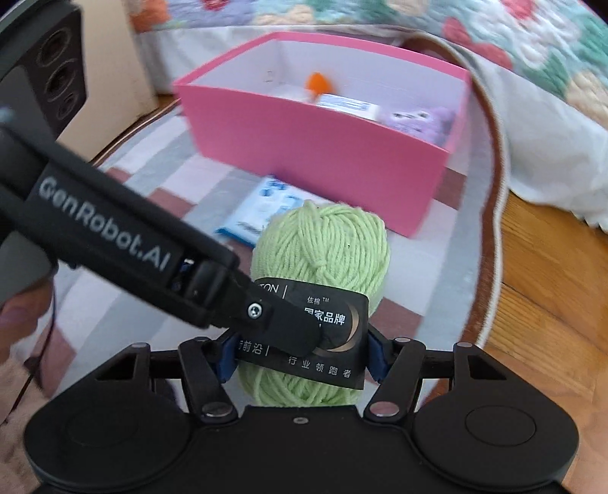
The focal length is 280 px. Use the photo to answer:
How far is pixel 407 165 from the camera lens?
7.30 inches

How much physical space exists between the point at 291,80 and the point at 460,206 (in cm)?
31.8

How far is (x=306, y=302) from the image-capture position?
110 millimetres

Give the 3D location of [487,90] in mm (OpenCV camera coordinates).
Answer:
(222, -206, 237)

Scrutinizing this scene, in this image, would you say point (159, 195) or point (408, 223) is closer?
point (408, 223)

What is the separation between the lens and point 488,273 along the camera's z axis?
9.14 inches

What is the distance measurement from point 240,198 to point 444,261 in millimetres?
214

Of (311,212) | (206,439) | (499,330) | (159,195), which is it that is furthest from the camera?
(159,195)

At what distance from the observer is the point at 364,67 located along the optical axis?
0.307 meters

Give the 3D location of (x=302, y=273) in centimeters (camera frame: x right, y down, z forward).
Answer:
(0.0, 0.5, 12.2)

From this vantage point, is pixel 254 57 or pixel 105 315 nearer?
pixel 105 315

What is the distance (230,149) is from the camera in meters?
0.288

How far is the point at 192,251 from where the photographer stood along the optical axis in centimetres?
6.3

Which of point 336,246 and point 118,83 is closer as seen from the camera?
point 336,246

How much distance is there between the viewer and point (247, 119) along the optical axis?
232mm

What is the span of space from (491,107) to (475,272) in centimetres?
20.2

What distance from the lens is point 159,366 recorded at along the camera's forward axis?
8.2 centimetres

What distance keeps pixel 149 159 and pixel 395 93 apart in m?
0.351

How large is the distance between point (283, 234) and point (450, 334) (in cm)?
16.9

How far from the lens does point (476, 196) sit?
0.281 m

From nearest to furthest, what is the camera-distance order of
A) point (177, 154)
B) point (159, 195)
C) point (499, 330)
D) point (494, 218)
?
point (499, 330), point (494, 218), point (159, 195), point (177, 154)

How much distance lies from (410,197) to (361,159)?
49 mm

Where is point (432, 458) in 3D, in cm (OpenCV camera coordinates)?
(2.4, 3.5, 3.8)
